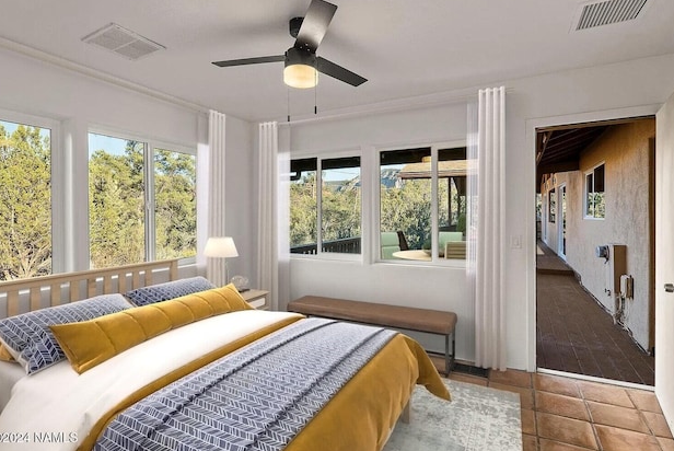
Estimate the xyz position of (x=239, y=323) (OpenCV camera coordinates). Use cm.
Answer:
(-68, 68, 262)

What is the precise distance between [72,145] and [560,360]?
4.64m

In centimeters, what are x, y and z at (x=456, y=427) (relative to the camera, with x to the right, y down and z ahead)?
(79, 133, 248)

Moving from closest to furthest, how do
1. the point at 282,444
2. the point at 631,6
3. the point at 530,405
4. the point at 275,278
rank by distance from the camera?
the point at 282,444 < the point at 631,6 < the point at 530,405 < the point at 275,278

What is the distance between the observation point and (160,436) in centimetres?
143

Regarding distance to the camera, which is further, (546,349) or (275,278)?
(275,278)

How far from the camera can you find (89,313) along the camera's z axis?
2.39 metres

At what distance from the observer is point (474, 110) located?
3.43m

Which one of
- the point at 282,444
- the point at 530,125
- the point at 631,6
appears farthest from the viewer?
the point at 530,125

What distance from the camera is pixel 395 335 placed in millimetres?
2546

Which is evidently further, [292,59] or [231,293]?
[231,293]

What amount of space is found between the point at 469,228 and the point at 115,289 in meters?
3.15

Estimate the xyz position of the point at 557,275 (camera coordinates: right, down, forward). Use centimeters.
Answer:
(454, 103, 772)

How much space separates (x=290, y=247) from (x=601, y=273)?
4374 mm

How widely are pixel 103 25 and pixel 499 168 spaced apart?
313 cm

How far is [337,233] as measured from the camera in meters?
4.43

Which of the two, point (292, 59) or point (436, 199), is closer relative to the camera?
point (292, 59)

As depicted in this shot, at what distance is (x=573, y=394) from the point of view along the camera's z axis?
2.91 meters

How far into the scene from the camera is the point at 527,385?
3.06 m

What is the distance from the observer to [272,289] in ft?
14.6

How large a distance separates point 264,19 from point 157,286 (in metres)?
2.12

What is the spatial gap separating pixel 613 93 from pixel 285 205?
3.31 metres

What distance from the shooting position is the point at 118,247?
3.44 m
